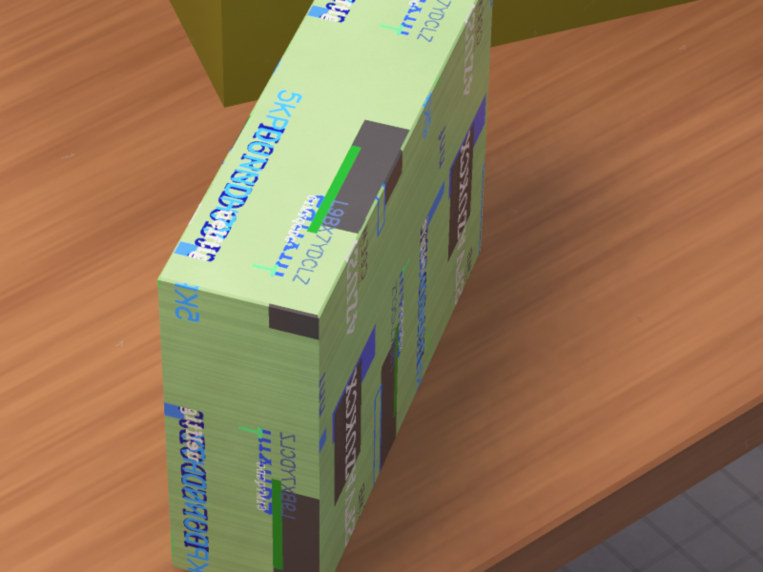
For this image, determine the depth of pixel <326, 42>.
113.7 centimetres
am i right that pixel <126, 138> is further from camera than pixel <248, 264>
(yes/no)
yes
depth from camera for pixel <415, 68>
112.7 centimetres
